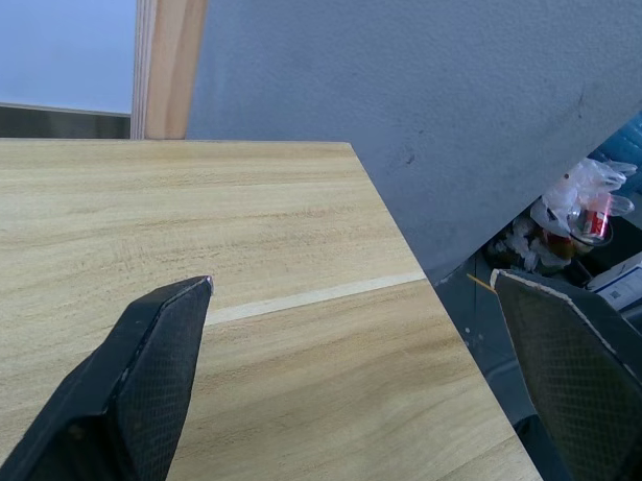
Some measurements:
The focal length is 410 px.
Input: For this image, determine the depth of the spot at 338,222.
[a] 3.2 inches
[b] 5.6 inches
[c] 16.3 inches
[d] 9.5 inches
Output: [d] 9.5 inches
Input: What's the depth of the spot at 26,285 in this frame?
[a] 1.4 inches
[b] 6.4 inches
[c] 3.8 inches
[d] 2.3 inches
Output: [b] 6.4 inches
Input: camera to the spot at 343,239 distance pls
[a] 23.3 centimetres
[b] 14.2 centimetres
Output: [a] 23.3 centimetres
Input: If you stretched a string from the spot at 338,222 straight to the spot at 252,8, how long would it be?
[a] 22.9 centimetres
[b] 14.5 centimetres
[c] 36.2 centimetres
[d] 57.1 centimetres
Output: [a] 22.9 centimetres
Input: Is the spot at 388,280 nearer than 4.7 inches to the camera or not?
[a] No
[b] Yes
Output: [a] No
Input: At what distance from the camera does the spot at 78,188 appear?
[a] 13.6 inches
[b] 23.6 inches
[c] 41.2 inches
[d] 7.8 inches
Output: [d] 7.8 inches
